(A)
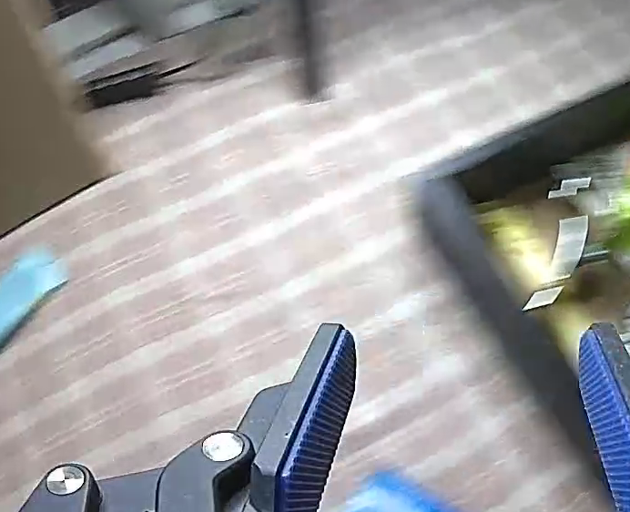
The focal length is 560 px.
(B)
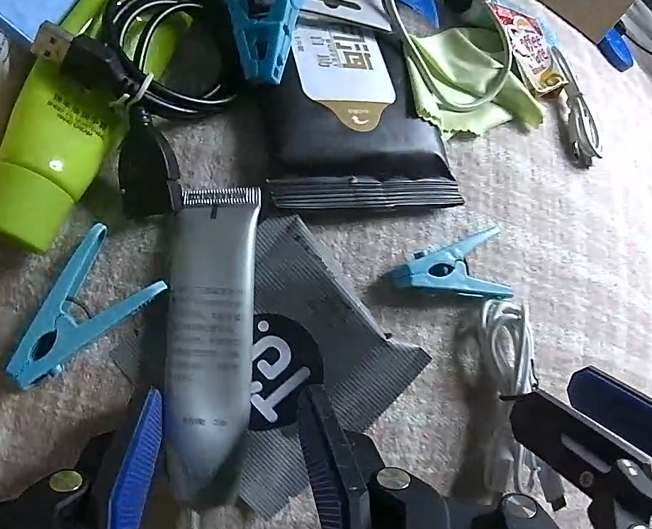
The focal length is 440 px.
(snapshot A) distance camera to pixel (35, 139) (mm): 309
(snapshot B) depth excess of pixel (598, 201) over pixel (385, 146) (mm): 70
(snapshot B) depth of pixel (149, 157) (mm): 124
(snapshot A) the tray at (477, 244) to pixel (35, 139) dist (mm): 267
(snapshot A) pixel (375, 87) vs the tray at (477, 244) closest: tray at (477, 244)
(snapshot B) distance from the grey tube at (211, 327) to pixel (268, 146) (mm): 67
